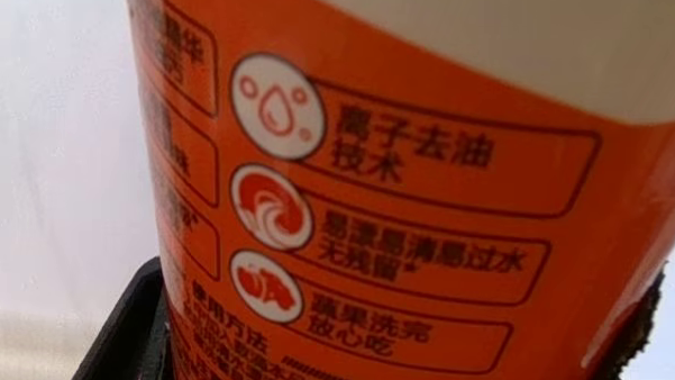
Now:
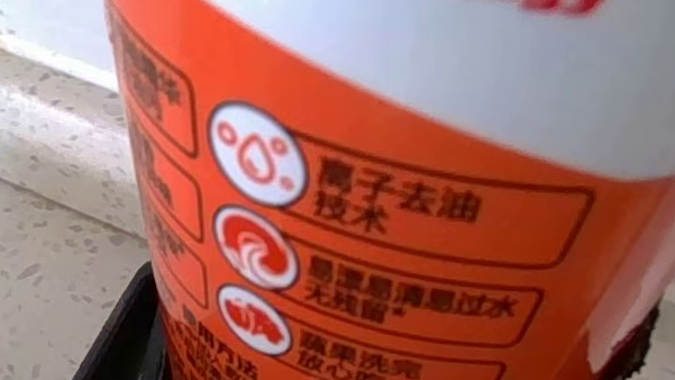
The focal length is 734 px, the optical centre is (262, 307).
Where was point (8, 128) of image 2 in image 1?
hidden
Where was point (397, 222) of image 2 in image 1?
moved
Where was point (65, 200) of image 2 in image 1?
out of view
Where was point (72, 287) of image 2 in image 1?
out of view
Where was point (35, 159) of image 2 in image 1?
out of view
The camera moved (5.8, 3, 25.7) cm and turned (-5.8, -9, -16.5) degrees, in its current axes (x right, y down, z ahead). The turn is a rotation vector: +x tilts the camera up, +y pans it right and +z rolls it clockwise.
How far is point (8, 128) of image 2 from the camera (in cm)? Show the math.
In image 1: hidden, so can't triangulate
Estimated depth ≈ 21.1 cm
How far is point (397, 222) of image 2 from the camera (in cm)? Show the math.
In image 1: it moved, so can't triangulate
Estimated depth ≈ 4.6 cm
